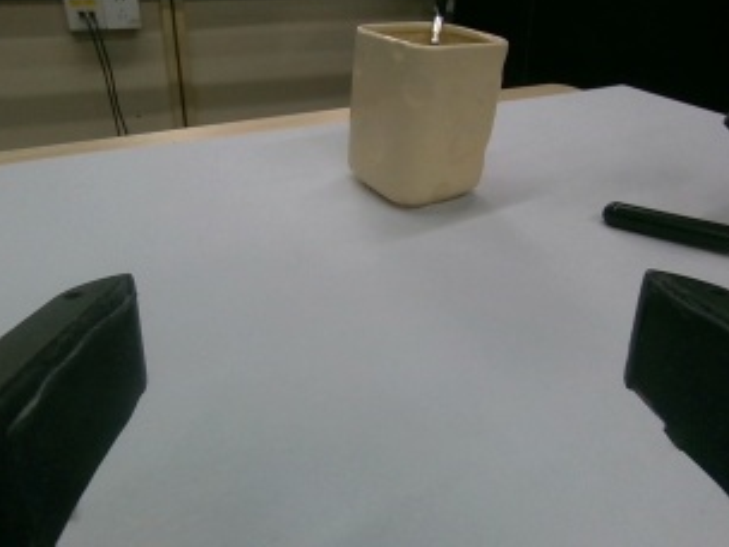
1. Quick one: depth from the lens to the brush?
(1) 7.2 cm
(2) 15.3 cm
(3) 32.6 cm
3
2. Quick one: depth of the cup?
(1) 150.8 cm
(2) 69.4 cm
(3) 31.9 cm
3
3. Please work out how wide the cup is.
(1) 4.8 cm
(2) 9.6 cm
2
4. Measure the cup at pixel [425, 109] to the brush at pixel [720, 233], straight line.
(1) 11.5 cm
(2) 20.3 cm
2
